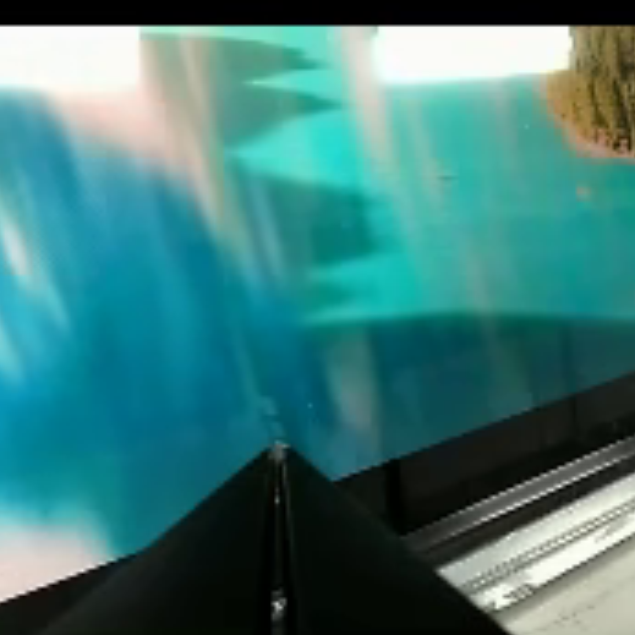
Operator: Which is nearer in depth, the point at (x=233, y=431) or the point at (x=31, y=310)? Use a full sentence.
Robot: In the depth comparison of the point at (x=233, y=431) and the point at (x=31, y=310), the closer one is the point at (x=31, y=310).
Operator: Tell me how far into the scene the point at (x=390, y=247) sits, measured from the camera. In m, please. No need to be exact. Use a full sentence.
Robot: From the look of it, the point at (x=390, y=247) is 0.47 metres from the camera.
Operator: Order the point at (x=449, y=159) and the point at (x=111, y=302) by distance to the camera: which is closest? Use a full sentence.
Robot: Looking at the point at (x=449, y=159) and the point at (x=111, y=302), what sits nearer the lens is the point at (x=111, y=302).
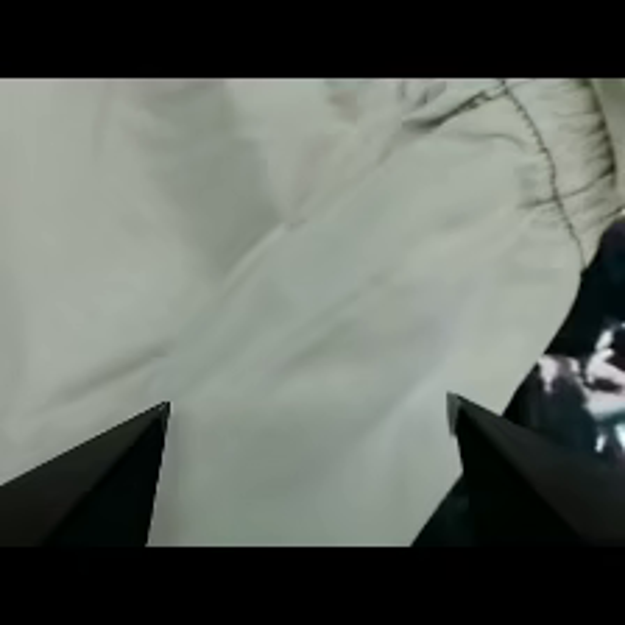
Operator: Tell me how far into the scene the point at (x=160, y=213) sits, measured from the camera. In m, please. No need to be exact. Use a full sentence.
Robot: From the look of it, the point at (x=160, y=213) is 0.24 metres from the camera.
